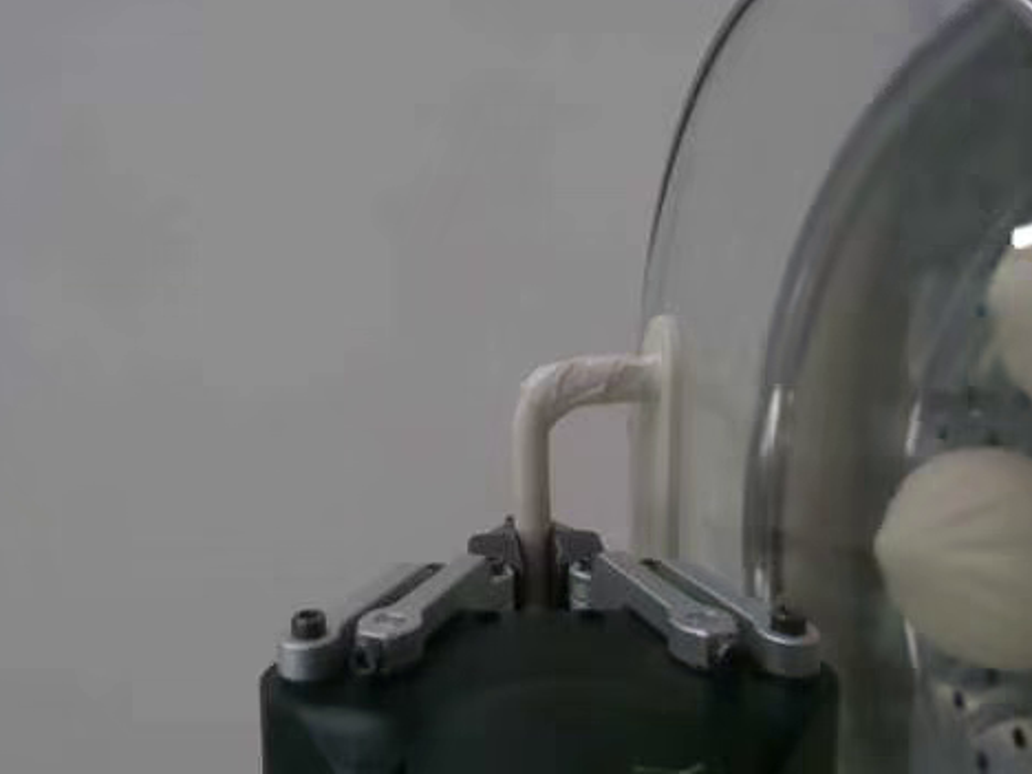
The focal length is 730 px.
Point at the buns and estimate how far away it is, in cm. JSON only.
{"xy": [982, 559], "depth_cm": 24.1}
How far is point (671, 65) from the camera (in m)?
0.611
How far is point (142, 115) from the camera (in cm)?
57.1
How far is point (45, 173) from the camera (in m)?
0.566
